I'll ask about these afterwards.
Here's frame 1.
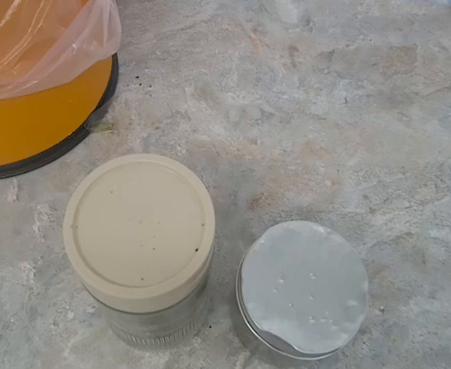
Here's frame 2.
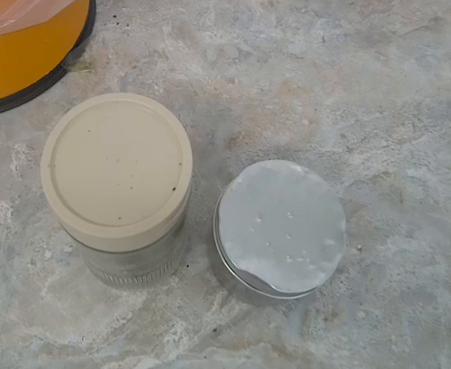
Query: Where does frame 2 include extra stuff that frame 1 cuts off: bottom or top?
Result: bottom
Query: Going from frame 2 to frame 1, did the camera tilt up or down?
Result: up
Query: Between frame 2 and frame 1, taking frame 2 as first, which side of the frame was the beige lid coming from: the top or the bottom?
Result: the top
